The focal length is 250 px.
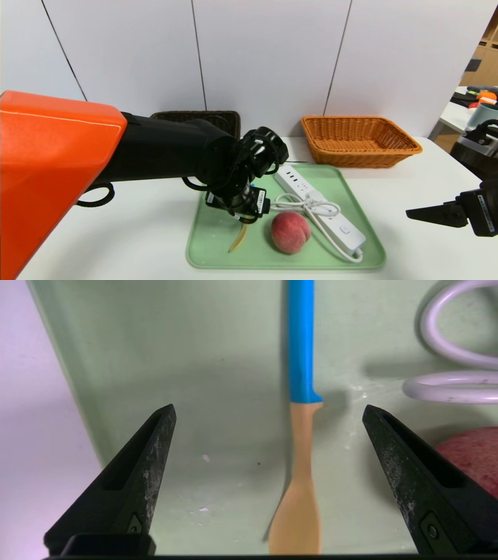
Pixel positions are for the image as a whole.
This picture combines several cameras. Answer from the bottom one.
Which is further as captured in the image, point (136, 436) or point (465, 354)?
point (465, 354)

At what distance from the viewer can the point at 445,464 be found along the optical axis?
8.1cm

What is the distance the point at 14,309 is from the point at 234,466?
0.152 meters

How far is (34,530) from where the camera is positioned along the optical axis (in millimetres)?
176

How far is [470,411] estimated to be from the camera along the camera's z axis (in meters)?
0.137

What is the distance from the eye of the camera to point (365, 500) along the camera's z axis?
0.155 meters

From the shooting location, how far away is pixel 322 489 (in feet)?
0.506

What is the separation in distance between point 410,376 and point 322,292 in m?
0.065

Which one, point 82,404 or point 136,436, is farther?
point 82,404

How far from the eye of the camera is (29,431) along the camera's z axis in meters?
0.157

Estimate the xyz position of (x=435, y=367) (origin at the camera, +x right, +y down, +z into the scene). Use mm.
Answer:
(100, -29, 133)

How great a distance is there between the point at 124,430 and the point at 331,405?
12.2cm

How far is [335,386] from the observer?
0.453 ft

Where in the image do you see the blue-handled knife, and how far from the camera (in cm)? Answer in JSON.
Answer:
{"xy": [301, 377], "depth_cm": 13.2}

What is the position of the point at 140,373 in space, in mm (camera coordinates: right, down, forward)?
(-61, -27, 141)

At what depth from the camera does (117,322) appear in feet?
0.442

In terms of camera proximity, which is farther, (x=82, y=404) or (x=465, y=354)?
(x=82, y=404)

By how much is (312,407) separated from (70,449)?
0.500 ft
